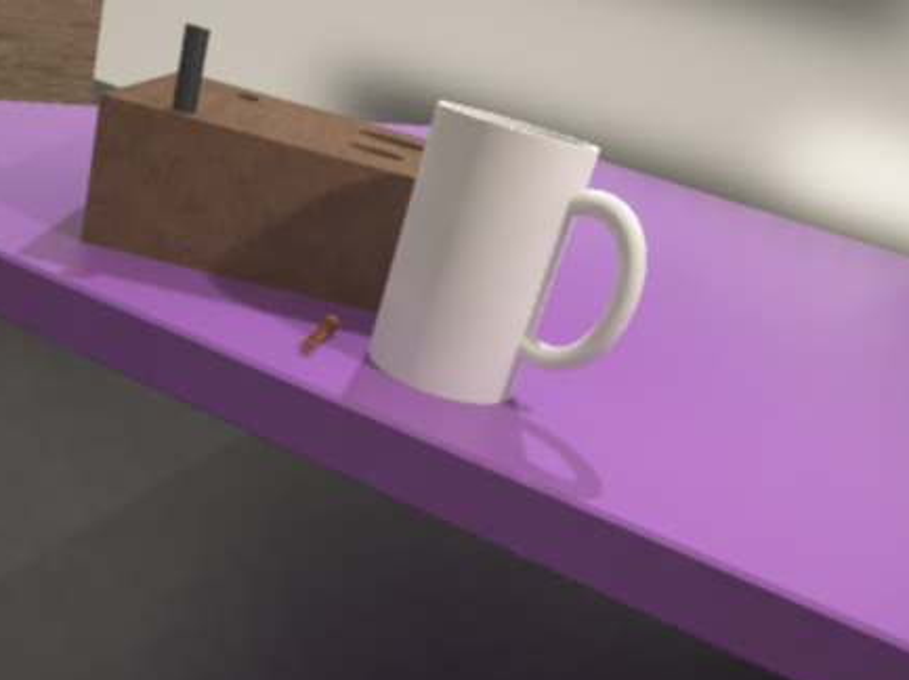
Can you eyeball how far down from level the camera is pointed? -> 18°
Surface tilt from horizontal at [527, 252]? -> 90°
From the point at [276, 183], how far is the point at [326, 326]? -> 0.079 m
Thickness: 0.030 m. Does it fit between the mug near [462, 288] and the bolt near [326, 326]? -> no
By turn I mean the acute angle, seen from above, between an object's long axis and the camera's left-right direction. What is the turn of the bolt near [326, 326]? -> 81°
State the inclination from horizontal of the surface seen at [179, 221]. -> 90°
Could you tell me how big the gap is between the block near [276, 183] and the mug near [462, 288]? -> 0.024 m
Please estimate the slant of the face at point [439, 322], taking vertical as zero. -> 0°
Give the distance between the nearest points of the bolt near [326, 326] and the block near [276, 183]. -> 0.043 m
